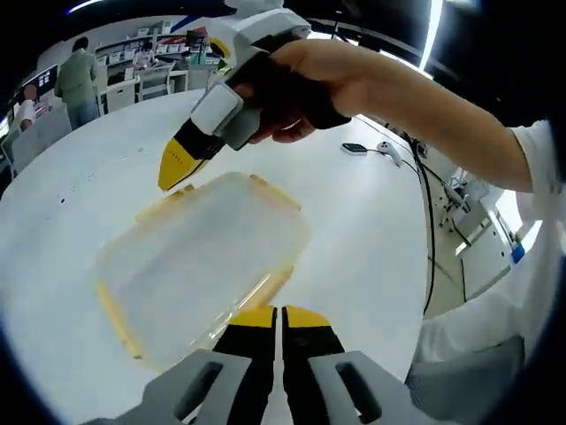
Input: Compute the norm of the vector from point (x=247, y=87) to point (x=129, y=286). Give it in cm.
Output: About 21.2 cm, straight-line.
Input: Pick the farther one: point (x=129, y=286) or point (x=215, y=130).
Output: Point (x=129, y=286) is the farther one.
Input: Estimate the distance that separates point (x=438, y=214) and point (x=164, y=179). Give it in cm.
Output: About 326.1 cm, straight-line.
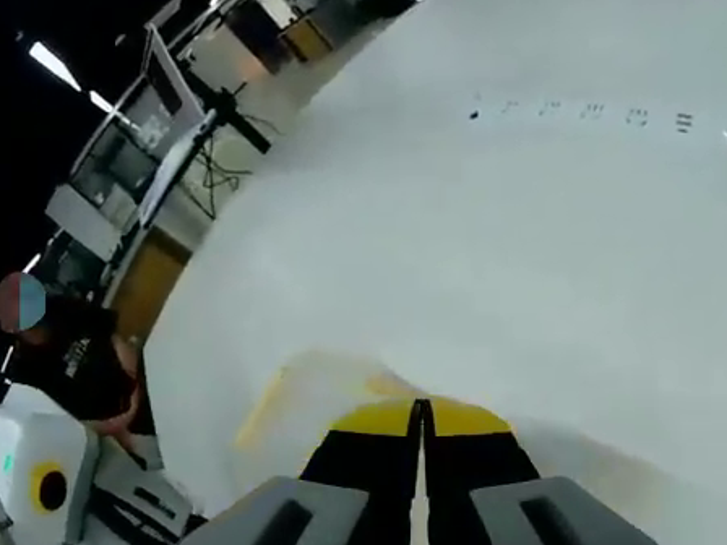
Input: Compute the norm of the vector from point (x=382, y=130) to point (x=409, y=326). Give it in cm.
Output: About 28.3 cm, straight-line.
Input: Pick the farther one: point (x=638, y=489) or point (x=120, y=253).
Output: Point (x=120, y=253) is the farther one.
Input: Estimate the distance that separates point (x=263, y=41) and point (x=120, y=253). Give it in cm.
Output: About 463.1 cm, straight-line.
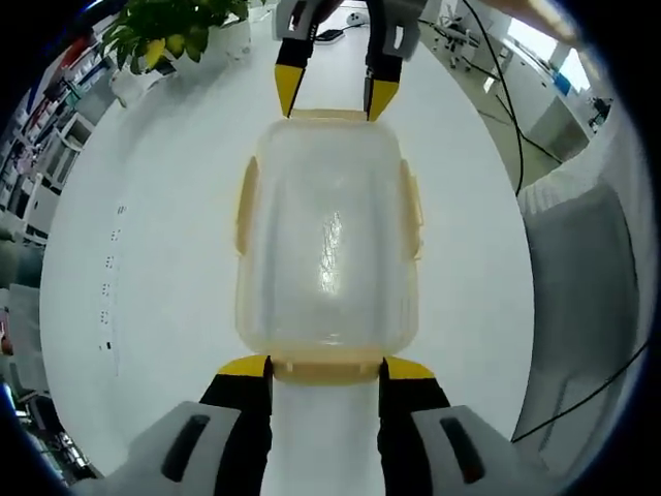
Input: Compute the norm of the vector from point (x=153, y=219) to point (x=476, y=221). Give it in cm.
Output: About 39.9 cm, straight-line.
Input: Pick the farther one: point (x=352, y=212) or point (x=153, y=219).
Output: Point (x=153, y=219) is the farther one.
Input: Estimate the distance that separates point (x=210, y=142) and point (x=497, y=191). Give it in cm.
Output: About 39.9 cm, straight-line.
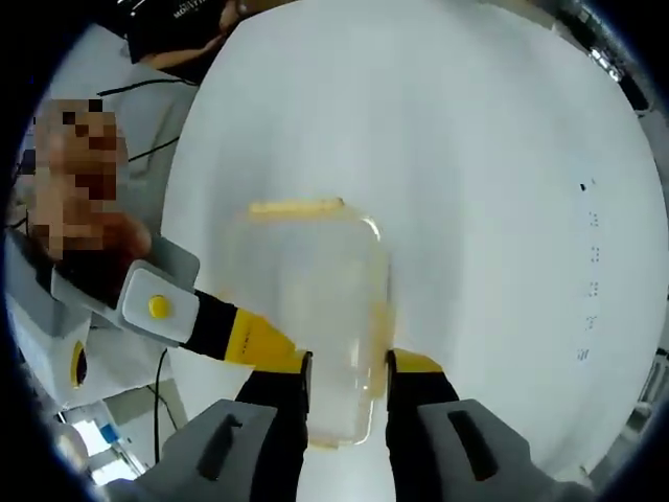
Input: Compute the norm of the vector from point (x=478, y=163) to point (x=412, y=357). Give it in cm.
Output: About 18.3 cm, straight-line.
Input: Pick the farther one: point (x=241, y=217) or point (x=447, y=333).
Output: Point (x=241, y=217) is the farther one.
Input: Estimate the distance that separates point (x=369, y=69) and point (x=447, y=333). Give it in cm.
Output: About 29.9 cm, straight-line.
